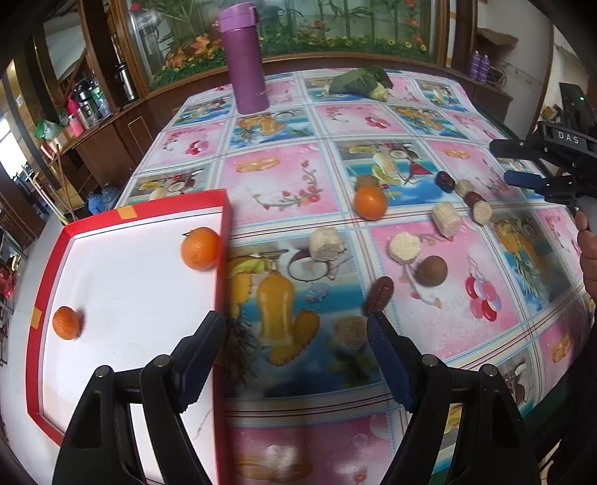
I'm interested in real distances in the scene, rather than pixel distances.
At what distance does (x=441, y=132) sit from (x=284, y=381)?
0.423 metres

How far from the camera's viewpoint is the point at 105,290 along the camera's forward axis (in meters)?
0.171

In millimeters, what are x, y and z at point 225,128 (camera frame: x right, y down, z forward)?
(-123, -218, 347)

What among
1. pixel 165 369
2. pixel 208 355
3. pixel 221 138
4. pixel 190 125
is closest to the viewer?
pixel 165 369

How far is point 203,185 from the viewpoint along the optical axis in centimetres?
26.0

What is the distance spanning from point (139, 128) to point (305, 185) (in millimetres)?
1410

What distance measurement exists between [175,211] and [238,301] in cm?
12.0

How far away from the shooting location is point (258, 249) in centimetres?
19.8

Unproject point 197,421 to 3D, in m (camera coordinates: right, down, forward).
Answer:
(-0.068, 0.117, 0.117)

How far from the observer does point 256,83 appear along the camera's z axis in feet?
1.070

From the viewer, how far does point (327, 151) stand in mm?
271

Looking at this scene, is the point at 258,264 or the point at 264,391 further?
the point at 258,264

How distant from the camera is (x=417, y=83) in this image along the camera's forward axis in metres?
0.408

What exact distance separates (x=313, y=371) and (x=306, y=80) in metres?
0.560

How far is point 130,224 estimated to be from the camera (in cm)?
21.6

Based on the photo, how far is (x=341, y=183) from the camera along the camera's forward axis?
236mm

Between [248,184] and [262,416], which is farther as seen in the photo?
[248,184]

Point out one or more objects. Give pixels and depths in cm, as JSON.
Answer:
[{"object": "red tray", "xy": [221, 260], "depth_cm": 16.5}, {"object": "brown round nut", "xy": [432, 271], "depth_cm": 14.8}, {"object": "worktop", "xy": [284, 179], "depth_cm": 24.8}, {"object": "purple flask", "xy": [246, 60], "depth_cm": 28.3}, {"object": "leafy green vegetable", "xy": [360, 82], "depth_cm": 36.2}, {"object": "tan biscuit-like round", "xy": [350, 332], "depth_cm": 15.1}]
